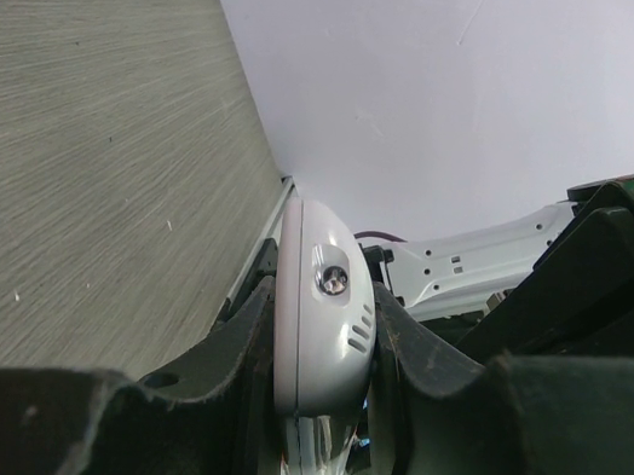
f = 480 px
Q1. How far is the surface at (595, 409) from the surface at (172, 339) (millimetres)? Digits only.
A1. 351

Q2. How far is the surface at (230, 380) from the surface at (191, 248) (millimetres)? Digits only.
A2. 352

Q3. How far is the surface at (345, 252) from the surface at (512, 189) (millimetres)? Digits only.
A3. 709

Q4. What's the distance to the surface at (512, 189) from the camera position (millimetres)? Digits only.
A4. 743

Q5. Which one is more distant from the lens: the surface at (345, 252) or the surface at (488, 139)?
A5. surface at (488, 139)

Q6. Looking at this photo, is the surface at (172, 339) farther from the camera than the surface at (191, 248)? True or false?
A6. False

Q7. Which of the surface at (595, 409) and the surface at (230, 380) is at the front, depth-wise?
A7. surface at (595, 409)

